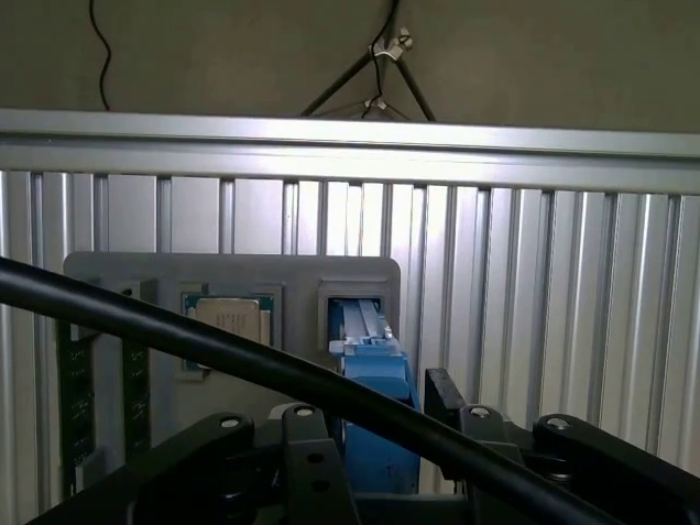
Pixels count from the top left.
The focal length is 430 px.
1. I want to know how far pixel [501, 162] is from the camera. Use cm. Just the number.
27
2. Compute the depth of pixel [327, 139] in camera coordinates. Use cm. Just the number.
27
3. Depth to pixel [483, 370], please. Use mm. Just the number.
275
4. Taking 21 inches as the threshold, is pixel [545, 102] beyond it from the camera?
Yes.
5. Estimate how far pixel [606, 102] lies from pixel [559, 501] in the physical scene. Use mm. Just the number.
1317
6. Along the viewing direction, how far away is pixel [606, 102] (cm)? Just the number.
113
